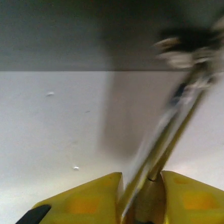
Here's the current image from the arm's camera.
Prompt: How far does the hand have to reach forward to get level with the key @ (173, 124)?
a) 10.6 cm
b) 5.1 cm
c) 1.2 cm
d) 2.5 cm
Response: d

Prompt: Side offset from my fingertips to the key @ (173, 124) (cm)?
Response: 1.7 cm right

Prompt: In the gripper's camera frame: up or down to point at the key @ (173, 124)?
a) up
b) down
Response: a

